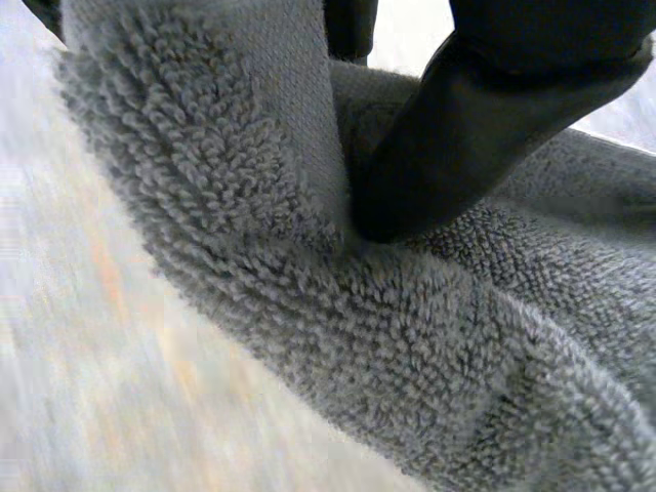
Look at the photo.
| camera depth of pixel (231,433) (cm) | 46.6 |
| pixel (103,391) depth estimate (cm) | 45.8 |
| viewer distance to pixel (213,342) (cm) | 50.1 |
| depth to pixel (132,427) (cm) | 44.9 |
